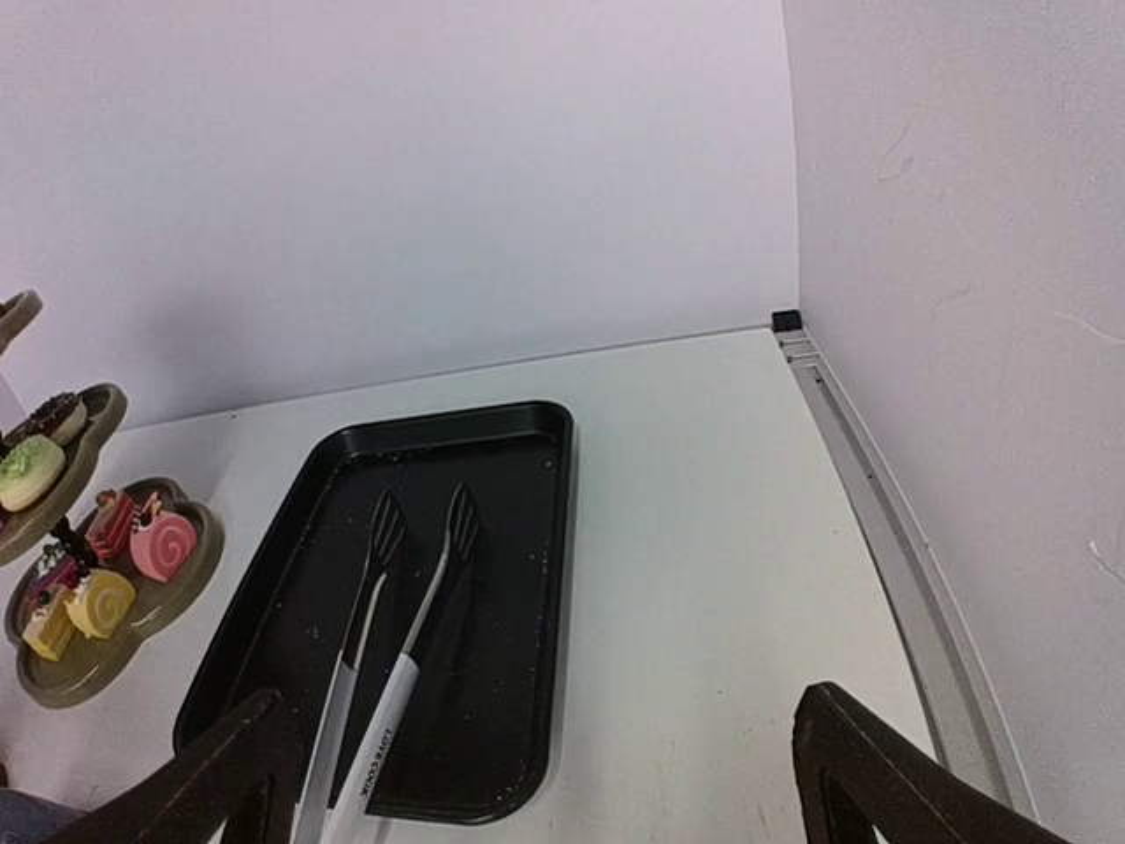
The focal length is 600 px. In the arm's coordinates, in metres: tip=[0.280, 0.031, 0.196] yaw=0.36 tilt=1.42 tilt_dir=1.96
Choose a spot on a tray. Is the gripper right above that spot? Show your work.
Tray: pixel (528, 510)
Going straight down, the gripper lands: below the picture
Offset right in the picture ≈ -0.054 m
Offset up in the picture ≈ 0.277 m
Picture right, in the arm's axes = (cos(yaw), sin(yaw)) = (cos(0.36), sin(0.36)) = (0.936, 0.352)
Picture up, in the arm's axes = (-sin(yaw), cos(yaw)) = (-0.352, 0.936)
Move = offset right × picture right + offset up × picture up = -0.054 × (0.936, 0.352) + 0.277 × (-0.352, 0.936) = (-0.148, 0.240) m
Target = tip + move = (0.280, 0.031) + (-0.148, 0.240) = (0.132, 0.271) m
Distance to move = √((-0.148)² + 0.240²) = 0.282 m
Lined up (within 0.02 m)? 0.282 ≥ 0.02, so no
